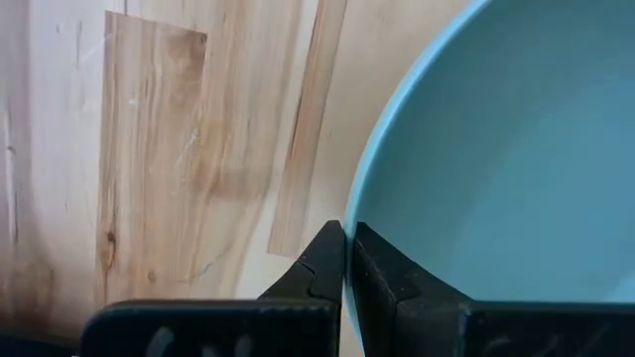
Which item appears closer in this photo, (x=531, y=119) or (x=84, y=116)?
(x=531, y=119)

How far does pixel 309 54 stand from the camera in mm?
140

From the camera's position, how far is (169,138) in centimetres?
15.1

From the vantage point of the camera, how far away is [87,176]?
15.7cm

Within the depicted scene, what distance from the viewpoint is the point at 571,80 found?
115 mm

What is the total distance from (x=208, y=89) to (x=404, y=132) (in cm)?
9.1

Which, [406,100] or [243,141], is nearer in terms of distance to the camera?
[406,100]

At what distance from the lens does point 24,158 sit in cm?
15.4

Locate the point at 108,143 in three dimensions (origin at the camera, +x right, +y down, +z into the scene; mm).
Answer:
(-100, -18, 152)

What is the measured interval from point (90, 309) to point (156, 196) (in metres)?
0.083

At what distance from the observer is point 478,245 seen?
0.132 meters

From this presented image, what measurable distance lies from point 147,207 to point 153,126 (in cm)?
4.2

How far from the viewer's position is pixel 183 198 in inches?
6.29

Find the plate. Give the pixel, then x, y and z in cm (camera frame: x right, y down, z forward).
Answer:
(497, 149), at (6.7, -1.2, 12.0)

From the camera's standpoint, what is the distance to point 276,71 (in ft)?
0.467

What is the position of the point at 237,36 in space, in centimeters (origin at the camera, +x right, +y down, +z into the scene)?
(-3.5, -6.3, 13.8)

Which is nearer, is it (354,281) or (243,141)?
(354,281)

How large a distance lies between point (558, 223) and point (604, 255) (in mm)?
33
